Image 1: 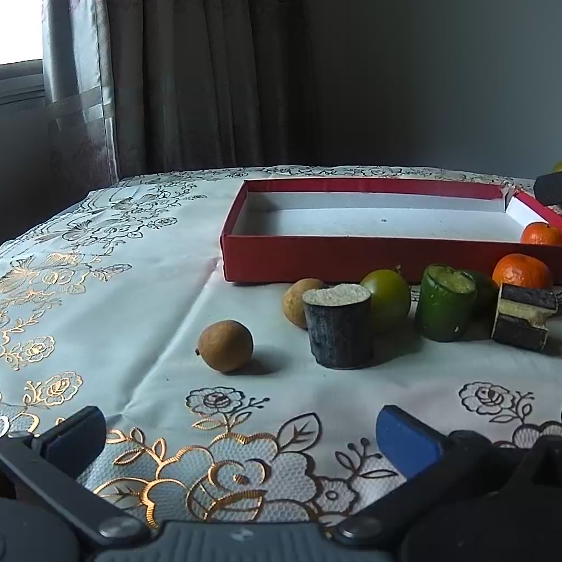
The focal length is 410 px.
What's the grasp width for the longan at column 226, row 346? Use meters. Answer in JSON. {"answer_m": 0.026}
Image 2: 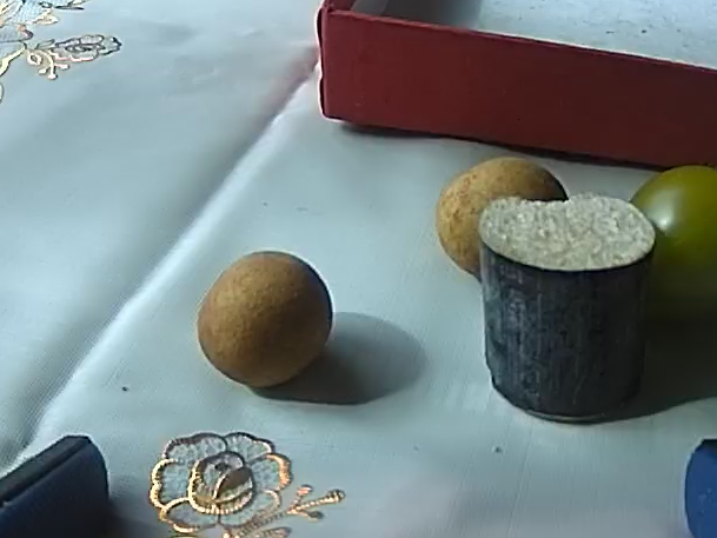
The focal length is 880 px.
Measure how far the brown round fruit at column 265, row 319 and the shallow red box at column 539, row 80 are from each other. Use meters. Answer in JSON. {"answer_m": 0.105}
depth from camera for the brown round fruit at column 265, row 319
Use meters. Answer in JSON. {"answer_m": 0.163}
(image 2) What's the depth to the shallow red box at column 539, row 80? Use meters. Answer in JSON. {"answer_m": 0.226}
